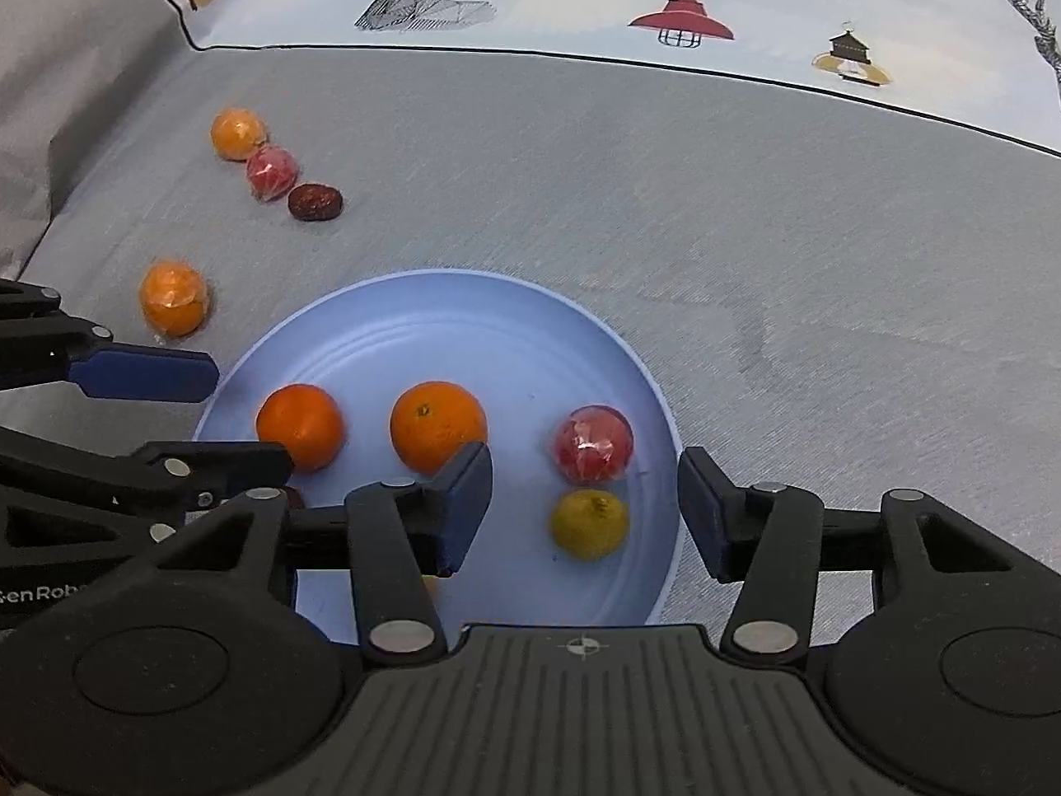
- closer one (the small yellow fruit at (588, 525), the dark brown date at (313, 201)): the small yellow fruit
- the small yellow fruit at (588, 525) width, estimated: 0.027 m
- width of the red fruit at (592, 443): 0.030 m
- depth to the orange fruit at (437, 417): 0.220 m
